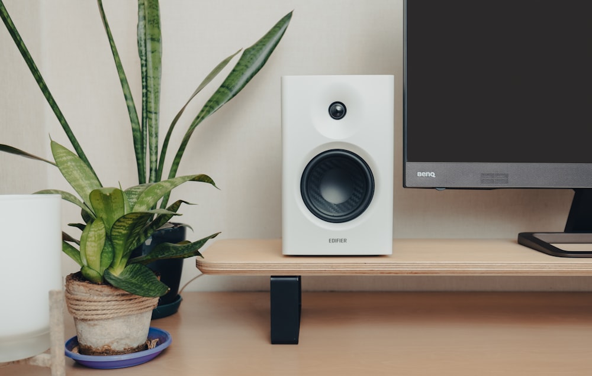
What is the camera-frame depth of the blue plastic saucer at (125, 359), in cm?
56.4
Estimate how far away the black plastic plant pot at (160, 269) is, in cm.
77.5
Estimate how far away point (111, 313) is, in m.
0.55
